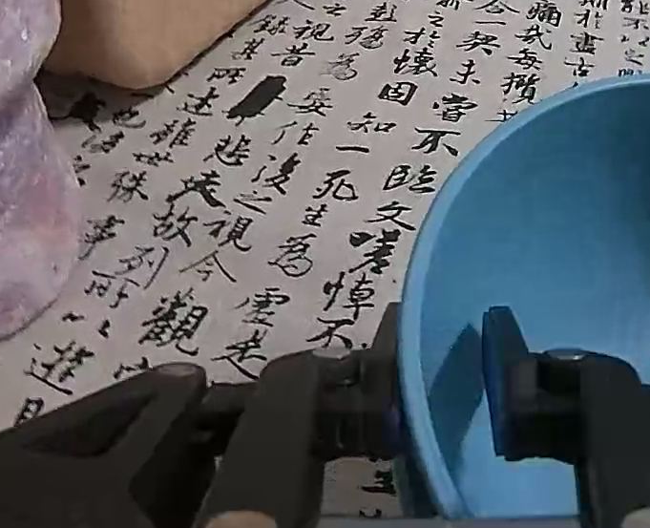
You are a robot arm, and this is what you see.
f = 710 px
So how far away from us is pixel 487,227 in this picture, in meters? 0.164
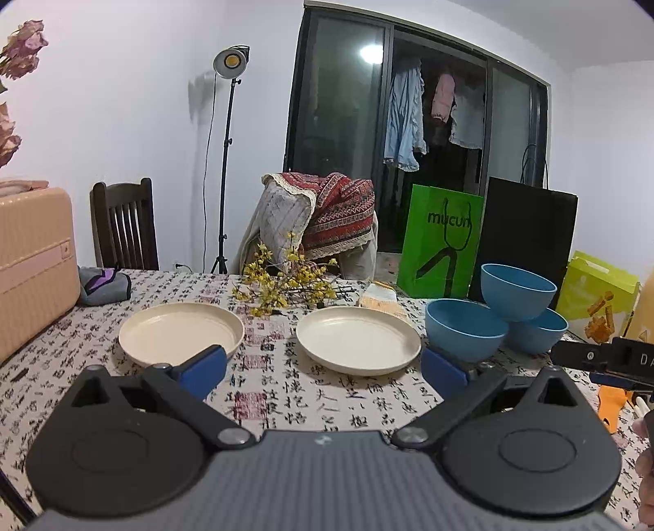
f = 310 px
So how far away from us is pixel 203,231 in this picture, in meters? 1.873
